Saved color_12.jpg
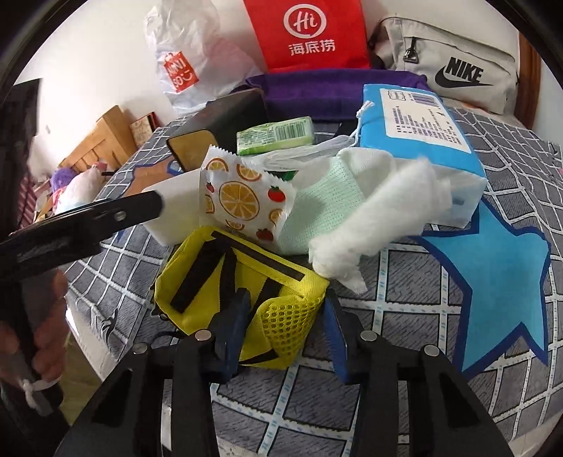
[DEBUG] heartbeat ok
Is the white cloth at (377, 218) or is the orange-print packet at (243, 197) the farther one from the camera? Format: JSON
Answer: {"answer": "orange-print packet"}
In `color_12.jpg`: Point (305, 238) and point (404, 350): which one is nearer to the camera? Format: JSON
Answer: {"answer": "point (404, 350)"}
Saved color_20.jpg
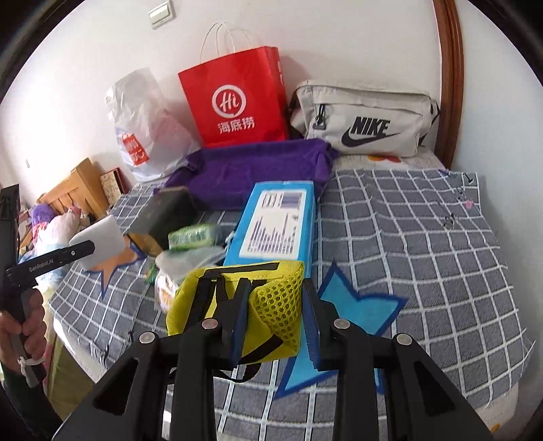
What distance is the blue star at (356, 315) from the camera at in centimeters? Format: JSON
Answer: {"answer_cm": 20.1}
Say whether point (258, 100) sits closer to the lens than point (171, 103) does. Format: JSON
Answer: {"answer": true}
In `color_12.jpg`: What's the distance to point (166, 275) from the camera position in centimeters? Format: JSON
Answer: {"answer_cm": 12.4}
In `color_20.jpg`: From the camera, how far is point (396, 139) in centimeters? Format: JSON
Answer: {"answer_cm": 38.8}
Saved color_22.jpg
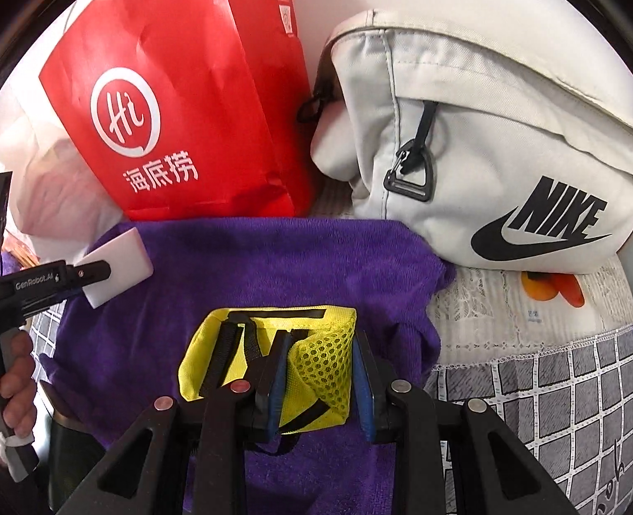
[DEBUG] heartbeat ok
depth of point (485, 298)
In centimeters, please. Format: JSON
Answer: {"answer_cm": 16.3}
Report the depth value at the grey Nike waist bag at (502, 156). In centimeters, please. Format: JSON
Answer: {"answer_cm": 11.0}
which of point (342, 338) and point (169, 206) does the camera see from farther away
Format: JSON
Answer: {"answer": "point (169, 206)"}
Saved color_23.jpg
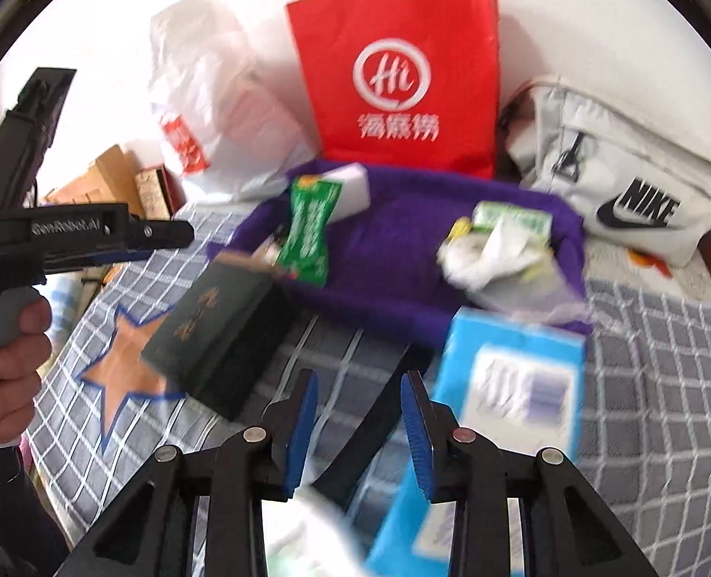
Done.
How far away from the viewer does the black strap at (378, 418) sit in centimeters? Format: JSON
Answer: {"answer_cm": 19.4}
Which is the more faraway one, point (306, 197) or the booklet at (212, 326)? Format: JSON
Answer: {"answer": "point (306, 197)"}
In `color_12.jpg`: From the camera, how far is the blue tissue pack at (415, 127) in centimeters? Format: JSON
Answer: {"answer_cm": 11.8}
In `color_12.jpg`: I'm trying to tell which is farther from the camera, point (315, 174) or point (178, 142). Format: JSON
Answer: {"answer": "point (178, 142)"}
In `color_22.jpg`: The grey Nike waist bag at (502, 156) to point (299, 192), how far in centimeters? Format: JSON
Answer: {"answer_cm": 15.4}
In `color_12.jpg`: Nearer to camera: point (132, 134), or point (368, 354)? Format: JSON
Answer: {"answer": "point (368, 354)"}
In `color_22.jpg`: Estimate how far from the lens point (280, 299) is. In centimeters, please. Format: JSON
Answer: {"answer_cm": 18.5}
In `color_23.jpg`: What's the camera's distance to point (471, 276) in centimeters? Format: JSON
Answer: {"answer_cm": 20.9}
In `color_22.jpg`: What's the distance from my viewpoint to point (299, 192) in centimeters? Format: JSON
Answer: {"answer_cm": 20.6}
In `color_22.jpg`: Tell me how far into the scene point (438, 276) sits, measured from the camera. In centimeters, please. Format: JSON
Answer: {"answer_cm": 13.3}
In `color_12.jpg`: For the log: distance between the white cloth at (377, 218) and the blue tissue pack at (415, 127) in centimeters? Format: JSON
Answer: {"answer_cm": 9.2}
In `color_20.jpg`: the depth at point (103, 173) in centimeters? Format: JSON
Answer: {"answer_cm": 75.4}
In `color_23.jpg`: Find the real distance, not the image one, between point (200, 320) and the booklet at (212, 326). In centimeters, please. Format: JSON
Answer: {"answer_cm": 1.4}
